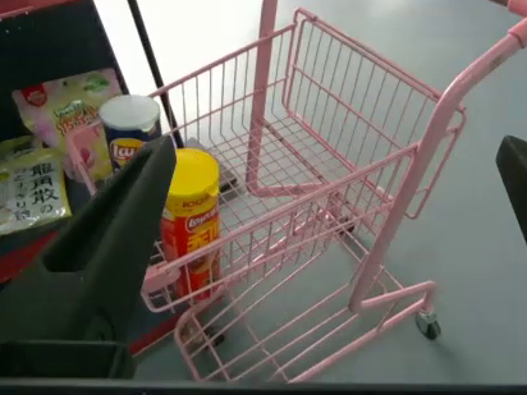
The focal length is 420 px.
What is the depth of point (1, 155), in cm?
85.4
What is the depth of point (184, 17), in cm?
230.4
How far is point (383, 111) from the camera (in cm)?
169.8
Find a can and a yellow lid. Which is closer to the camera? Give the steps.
Can: at (128, 111), depth ≈ 49.4 cm
Yellow lid: at (193, 178), depth ≈ 40.9 cm
Comparison: 40.9 < 49.4
Closer to the camera: yellow lid
